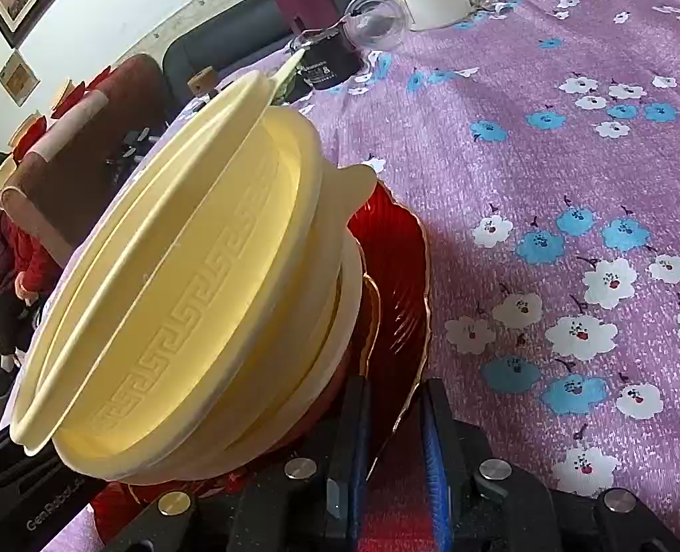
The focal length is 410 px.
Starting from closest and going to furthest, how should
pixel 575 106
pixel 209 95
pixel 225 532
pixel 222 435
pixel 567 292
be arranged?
pixel 225 532
pixel 222 435
pixel 567 292
pixel 575 106
pixel 209 95

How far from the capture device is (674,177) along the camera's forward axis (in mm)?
153

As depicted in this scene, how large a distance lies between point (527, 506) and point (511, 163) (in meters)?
0.18

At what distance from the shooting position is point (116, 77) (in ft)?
4.80

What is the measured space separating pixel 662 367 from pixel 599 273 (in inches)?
2.01

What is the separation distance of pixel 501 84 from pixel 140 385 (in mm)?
302

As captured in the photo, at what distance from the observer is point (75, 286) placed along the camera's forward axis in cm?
16.3

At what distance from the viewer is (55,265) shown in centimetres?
134.6

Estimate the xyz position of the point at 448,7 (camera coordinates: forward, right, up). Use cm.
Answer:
(39.1, 11.7, 31.4)

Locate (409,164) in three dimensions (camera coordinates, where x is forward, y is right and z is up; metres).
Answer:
(0.257, 0.044, 0.072)

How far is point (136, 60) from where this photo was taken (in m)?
1.58

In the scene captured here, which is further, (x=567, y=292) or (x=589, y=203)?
(x=589, y=203)

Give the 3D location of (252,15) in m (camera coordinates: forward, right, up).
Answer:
(1.314, -0.360, 0.986)

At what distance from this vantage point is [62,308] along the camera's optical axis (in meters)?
0.16

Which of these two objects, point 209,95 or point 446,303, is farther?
point 209,95

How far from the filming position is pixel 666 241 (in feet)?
0.45

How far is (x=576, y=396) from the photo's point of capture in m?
0.12

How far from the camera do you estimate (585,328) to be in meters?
0.14

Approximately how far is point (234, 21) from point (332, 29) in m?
1.26

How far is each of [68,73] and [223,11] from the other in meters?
1.03

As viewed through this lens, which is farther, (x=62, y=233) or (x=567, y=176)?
(x=62, y=233)

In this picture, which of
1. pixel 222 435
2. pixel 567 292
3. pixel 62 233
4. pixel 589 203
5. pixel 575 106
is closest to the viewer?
pixel 222 435

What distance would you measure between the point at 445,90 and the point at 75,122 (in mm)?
1546
